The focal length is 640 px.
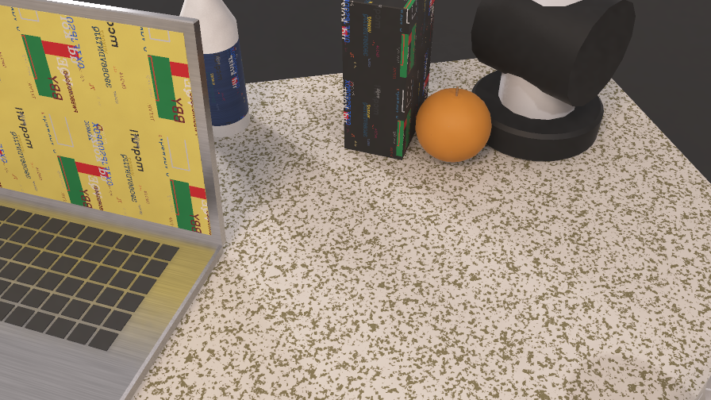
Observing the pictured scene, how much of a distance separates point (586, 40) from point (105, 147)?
1.403 ft

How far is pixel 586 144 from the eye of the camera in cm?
66.5

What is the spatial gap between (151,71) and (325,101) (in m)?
0.30

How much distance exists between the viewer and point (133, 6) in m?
2.35

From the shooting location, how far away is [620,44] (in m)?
0.63

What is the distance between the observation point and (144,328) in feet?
1.63

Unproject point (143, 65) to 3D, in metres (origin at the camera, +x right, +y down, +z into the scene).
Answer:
(-0.158, -0.100, 0.477)

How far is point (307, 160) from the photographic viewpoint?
66.9 cm

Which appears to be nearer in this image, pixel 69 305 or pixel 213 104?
pixel 69 305

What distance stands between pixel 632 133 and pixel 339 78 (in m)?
0.34

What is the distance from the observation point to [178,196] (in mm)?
544

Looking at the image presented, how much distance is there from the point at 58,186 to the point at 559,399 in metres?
0.46

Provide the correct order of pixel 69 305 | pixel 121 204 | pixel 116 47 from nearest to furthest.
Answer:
pixel 116 47
pixel 69 305
pixel 121 204

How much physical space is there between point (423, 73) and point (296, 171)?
0.553 feet

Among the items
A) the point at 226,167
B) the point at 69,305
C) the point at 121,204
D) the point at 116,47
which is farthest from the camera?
the point at 226,167

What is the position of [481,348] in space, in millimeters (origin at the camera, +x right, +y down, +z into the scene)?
(97, 115, 495)

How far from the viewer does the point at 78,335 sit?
0.49 metres

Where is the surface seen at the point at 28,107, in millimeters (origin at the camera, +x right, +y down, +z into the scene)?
(-274, -77, 538)

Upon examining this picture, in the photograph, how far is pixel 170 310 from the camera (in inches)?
20.05

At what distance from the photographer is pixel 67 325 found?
49.8cm

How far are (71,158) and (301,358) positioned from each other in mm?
267

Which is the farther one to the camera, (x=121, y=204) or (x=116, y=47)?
(x=121, y=204)
